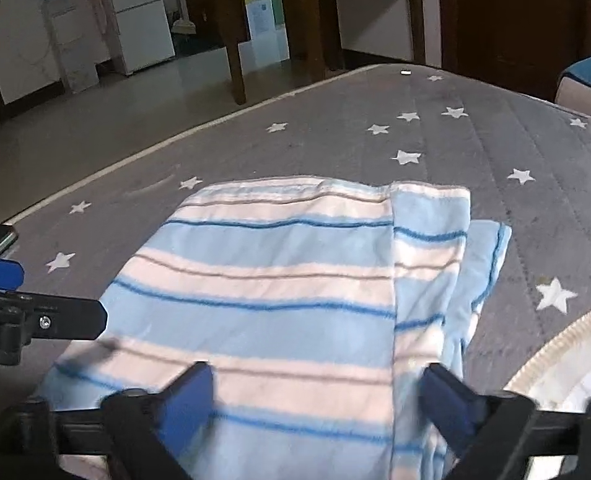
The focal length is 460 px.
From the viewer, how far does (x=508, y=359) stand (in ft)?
0.69

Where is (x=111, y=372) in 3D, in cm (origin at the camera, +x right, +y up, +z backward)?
(-9.4, -6.6, -21.5)

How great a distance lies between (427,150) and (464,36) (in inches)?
82.27

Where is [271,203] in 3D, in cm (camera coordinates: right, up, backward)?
(-1.5, 2.3, -29.5)

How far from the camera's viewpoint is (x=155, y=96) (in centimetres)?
313.3

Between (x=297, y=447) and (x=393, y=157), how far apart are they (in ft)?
0.95

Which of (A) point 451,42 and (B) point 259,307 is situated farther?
(A) point 451,42

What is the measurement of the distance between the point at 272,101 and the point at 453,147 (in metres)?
0.25

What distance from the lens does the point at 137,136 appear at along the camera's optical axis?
253.4 centimetres

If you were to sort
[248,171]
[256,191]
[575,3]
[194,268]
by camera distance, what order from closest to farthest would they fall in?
[194,268] → [256,191] → [248,171] → [575,3]

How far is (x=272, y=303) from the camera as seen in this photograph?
0.23 m

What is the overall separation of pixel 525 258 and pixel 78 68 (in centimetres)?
452.2

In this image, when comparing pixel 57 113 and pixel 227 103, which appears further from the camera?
pixel 57 113

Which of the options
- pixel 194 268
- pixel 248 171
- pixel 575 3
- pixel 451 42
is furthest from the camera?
pixel 451 42

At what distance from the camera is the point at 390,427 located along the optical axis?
15.5 centimetres

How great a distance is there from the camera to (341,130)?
0.45 metres

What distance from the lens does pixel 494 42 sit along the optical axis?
2011mm

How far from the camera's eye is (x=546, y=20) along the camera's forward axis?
1.71m

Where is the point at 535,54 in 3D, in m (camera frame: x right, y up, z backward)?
(1.122, 0.895, -1.846)

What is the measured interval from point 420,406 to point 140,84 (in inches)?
153.47

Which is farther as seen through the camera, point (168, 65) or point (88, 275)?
point (168, 65)

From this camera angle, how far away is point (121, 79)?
384.6 cm

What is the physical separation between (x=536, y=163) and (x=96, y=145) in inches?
105.26
